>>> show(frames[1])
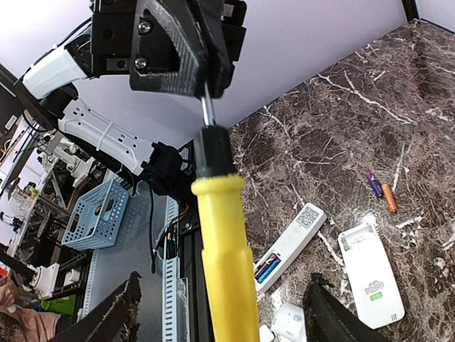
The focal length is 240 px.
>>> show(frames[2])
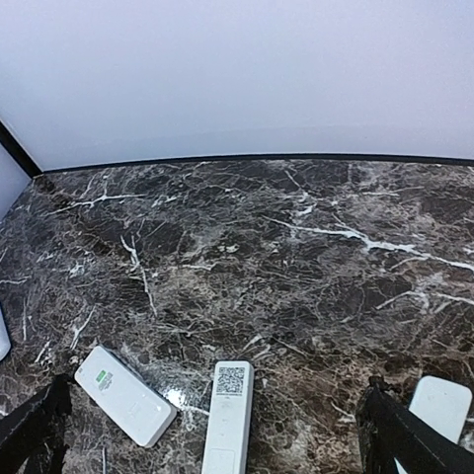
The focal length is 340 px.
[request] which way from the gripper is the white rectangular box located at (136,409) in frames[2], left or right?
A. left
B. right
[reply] A.
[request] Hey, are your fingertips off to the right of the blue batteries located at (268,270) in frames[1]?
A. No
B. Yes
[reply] A.
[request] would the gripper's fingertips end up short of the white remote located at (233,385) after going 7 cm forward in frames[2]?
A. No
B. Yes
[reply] B.
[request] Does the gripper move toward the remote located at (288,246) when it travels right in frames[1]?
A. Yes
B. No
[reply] A.
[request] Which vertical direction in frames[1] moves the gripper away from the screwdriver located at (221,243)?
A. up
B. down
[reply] B.
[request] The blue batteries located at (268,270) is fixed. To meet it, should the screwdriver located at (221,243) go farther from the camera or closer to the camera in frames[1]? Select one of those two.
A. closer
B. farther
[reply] B.
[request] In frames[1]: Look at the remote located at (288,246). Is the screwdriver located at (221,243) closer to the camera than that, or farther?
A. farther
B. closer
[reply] B.
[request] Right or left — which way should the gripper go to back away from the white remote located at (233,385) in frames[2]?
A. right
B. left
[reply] B.
